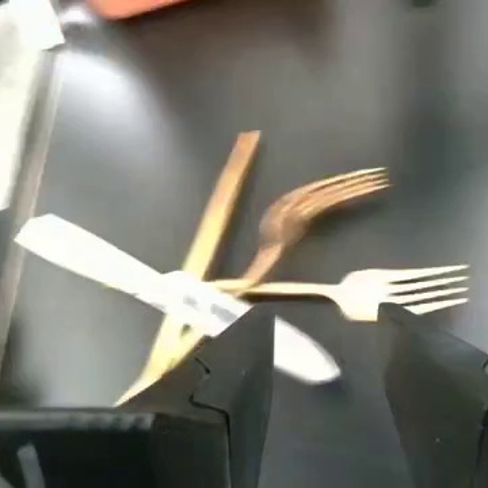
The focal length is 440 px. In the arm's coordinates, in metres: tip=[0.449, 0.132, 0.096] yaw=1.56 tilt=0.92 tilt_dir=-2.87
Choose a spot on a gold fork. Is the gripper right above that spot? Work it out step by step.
Gold fork: pixel (396, 288)
Going straight down, the gripper lands at: (386, 390)
Error right in the picture ~ 0.010 m
Error up in the picture ~ 0.044 m
Picture right, in the arm's axes = (cos(yaw), sin(yaw)) = (cos(1.56), sin(1.56)) = (0.011, 1.000)
Picture up, in the arm's axes = (-sin(yaw), cos(yaw)) = (-1.000, 0.011)
Move = error right * picture right + error up * picture up = 0.010 * (0.011, 1.000) + 0.044 * (-1.000, 0.011) = (-0.044, 0.010) m
Target = tip + move = (0.449, 0.132) + (-0.044, 0.010) = (0.405, 0.142) m
Distance to move = sqrt((-0.044)**2 + 0.010**2) = 0.045 m
Lined up (within 0.02 m)? 0.045 >= 0.02, so no
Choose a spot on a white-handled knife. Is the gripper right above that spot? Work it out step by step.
White-handled knife: pixel (156, 290)
Going straight down, the gripper lands at: (386, 390)
Error right in the picture ~ -0.118 m
Error up in the picture ~ 0.059 m
Picture right, in the arm's axes = (cos(yaw), sin(yaw)) = (cos(1.56), sin(1.56)) = (0.011, 1.000)
Picture up, in the arm's axes = (-sin(yaw), cos(yaw)) = (-1.000, 0.011)
Move = error right * picture right + error up * picture up = -0.118 * (0.011, 1.000) + 0.059 * (-1.000, 0.011) = (-0.060, -0.117) m
Target = tip + move = (0.449, 0.132) + (-0.060, -0.117) = (0.389, 0.015) m
Distance to move = sqrt((-0.060)**2 + (-0.117)**2) = 0.131 m
Lined up (within 0.02 m)? 0.131 >= 0.02, so no
